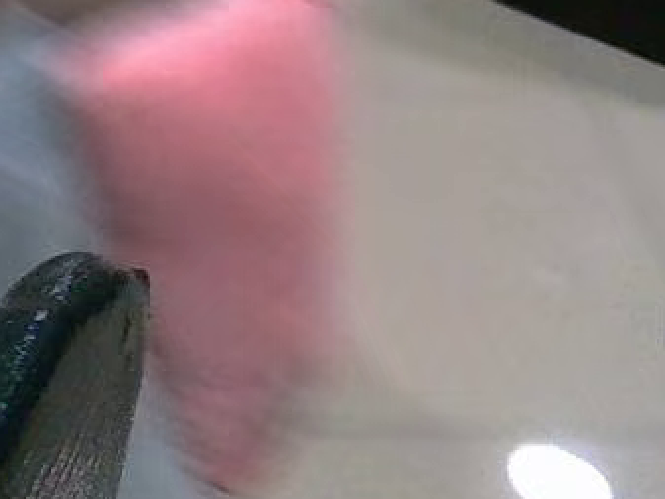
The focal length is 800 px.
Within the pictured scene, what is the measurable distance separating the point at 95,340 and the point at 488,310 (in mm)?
774

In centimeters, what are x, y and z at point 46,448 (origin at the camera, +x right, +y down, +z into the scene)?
(-2.4, 1.7, 7.0)

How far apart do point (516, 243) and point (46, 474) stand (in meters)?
0.862

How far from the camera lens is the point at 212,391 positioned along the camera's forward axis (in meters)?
0.565

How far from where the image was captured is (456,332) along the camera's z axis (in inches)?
31.93

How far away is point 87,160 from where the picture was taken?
0.421 m

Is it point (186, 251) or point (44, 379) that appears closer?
point (44, 379)

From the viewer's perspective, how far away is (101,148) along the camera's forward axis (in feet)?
1.383

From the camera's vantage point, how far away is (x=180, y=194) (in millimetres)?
462

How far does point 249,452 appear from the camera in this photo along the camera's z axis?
630 mm

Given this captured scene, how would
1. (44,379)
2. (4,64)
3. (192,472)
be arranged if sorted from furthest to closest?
(192,472), (4,64), (44,379)

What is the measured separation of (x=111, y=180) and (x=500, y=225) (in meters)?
0.579

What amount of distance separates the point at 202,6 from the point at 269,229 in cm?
14.3

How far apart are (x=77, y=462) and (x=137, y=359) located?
0.025 metres

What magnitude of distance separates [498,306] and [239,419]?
0.344m

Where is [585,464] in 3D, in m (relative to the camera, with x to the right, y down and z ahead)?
(0.221, 0.188, 0.708)

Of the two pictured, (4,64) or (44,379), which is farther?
(4,64)

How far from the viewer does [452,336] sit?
2.647ft

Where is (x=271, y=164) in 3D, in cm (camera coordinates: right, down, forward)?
(-3.8, -5.3, 49.7)

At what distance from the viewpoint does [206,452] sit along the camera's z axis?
0.597 meters

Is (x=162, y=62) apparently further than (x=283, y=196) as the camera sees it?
No

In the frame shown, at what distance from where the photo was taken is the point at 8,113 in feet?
1.201

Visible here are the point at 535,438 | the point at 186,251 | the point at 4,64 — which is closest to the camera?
the point at 4,64
